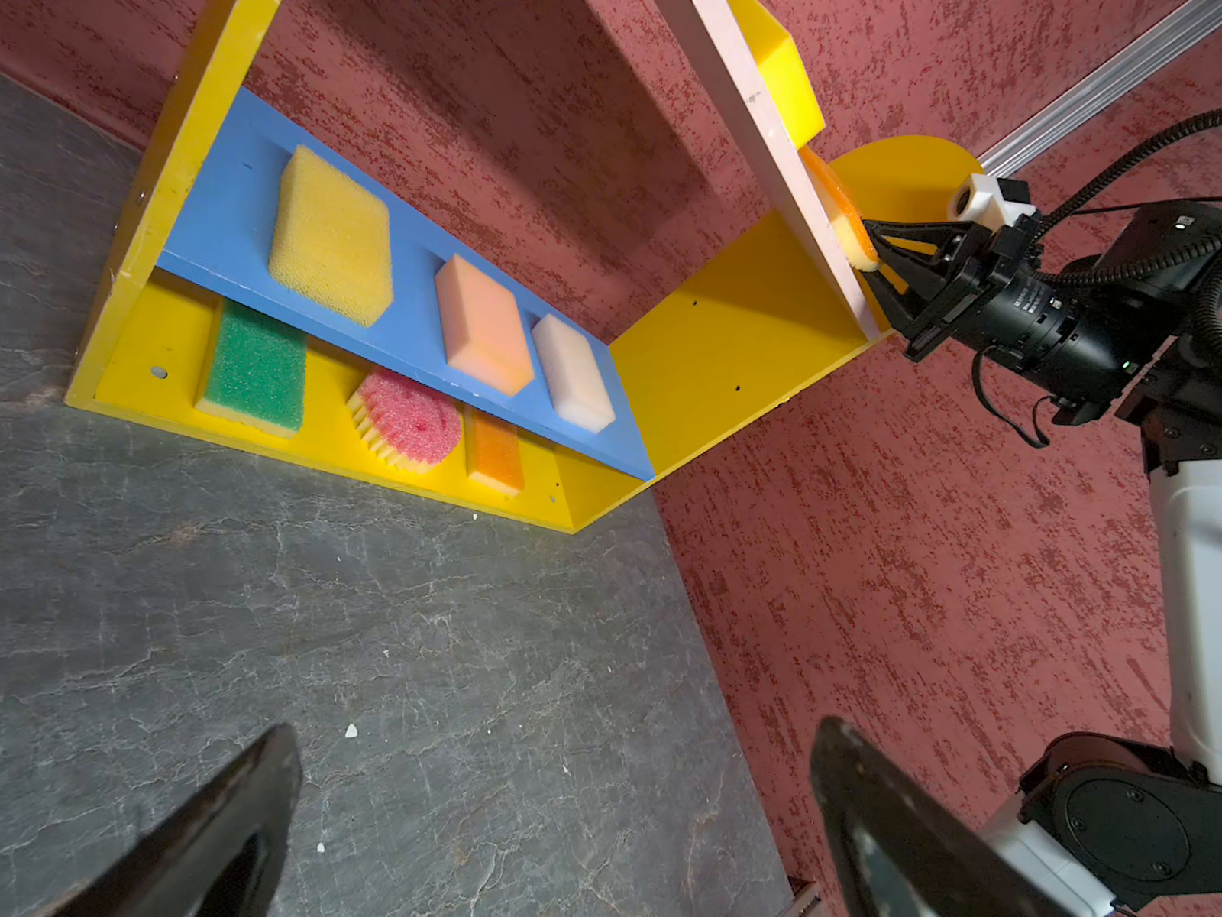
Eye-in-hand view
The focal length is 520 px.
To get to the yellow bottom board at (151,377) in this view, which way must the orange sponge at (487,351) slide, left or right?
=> Left.
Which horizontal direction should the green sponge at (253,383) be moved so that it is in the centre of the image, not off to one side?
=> Right.
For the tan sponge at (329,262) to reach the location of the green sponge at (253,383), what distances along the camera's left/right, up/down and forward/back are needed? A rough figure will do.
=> Left by 4 inches / down by 2 inches / forward by 3 inches.
